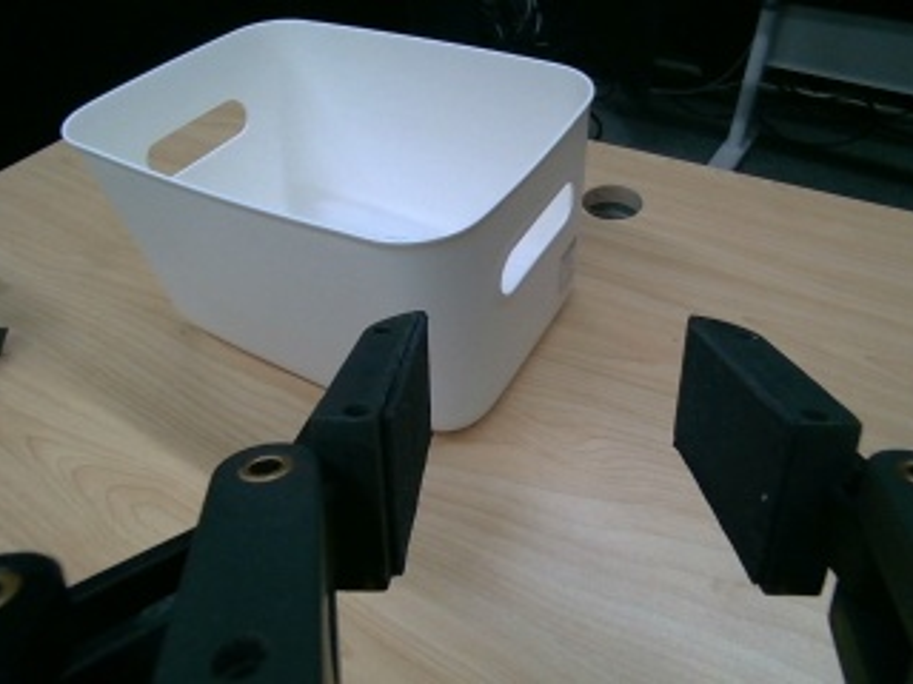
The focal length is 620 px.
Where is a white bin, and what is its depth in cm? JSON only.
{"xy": [380, 203], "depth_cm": 49.2}
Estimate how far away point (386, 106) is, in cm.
43.0
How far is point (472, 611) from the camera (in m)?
0.290
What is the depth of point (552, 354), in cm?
39.6
